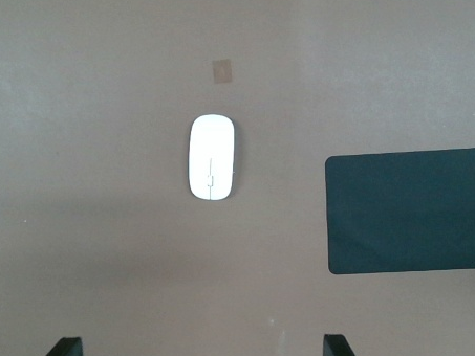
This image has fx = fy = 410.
Can the hand, opened 4 centimeters, get around the white mouse?
No.
Give an estimate of the overall length of the white mouse. I need it in cm.
About 11 centimeters.
depth of the white mouse
I need it in cm.
About 54 centimeters.
